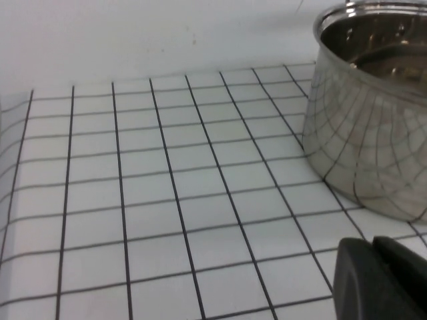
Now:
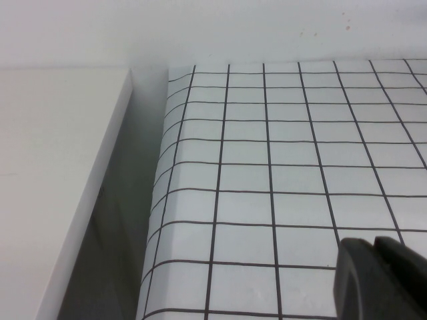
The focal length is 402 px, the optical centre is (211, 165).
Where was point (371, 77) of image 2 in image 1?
[222, 91]
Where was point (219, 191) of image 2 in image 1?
[63, 250]
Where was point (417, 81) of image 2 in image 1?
[265, 91]
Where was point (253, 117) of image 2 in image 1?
[102, 149]
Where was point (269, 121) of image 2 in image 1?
[121, 153]
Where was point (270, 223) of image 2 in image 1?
[124, 280]
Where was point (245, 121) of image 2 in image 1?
[93, 155]
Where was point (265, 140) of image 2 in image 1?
[117, 176]
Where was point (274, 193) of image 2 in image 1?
[128, 242]
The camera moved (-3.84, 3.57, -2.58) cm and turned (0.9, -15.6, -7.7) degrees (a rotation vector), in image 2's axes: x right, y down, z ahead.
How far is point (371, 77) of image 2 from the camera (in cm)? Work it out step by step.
Match in image 1: (222, 91)
Lens distortion: small
Without the rotation = (222, 91) rotated by (-0.9, 15.6, 7.7) degrees = (345, 104)
Parallax in y = 104 − 77 = 27 px
Pixels from centre = 104 − 165 = -61 px
Depth = (focal length × move down − pixels from centre × move ahead) / parallax = (402 × 3.57 − (-61) × (-2.58)) / 27 = (1435.14 − 157.38) / 27 = 1277.76 / 27 = 47.3 cm
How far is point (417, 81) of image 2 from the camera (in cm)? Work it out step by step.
Match in image 1: (265, 91)
Lens distortion: small
Without the rotation = (265, 91) rotated by (-0.9, 15.6, 7.7) degrees = (393, 108)
Parallax in y = 108 − 81 = 27 px
Pixels from centre = 108 − 165 = -57 px
Depth = (focal length × move down − pixels from centre × move ahead) / parallax = (402 × 3.57 − (-57) × (-2.58)) / 27 = (1435.14 − 147.06) / 27 = 1288.08 / 27 = 47.7 cm
